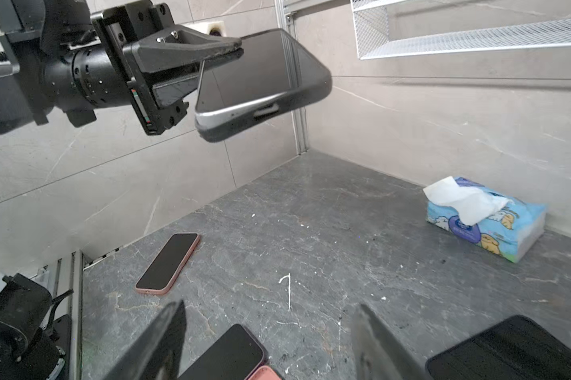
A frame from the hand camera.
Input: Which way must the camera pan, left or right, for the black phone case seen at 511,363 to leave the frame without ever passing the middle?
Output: left
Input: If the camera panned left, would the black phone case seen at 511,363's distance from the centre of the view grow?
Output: yes
